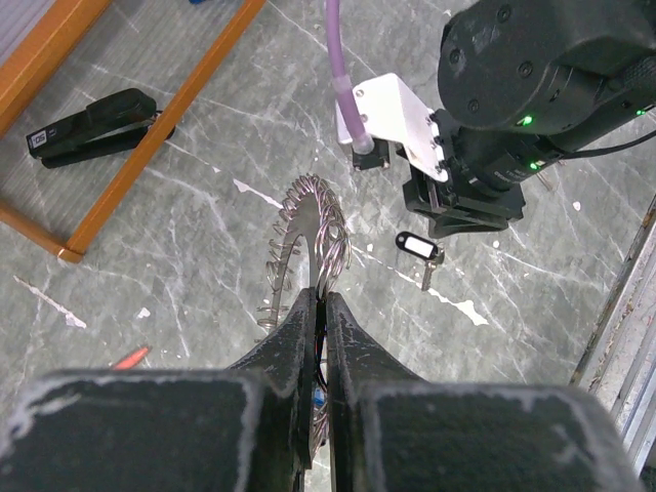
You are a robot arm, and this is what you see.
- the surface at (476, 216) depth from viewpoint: 12 inches.
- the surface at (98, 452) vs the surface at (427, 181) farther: The surface at (427, 181).
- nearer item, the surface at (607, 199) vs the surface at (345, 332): The surface at (345, 332).
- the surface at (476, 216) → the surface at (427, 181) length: 2 inches.
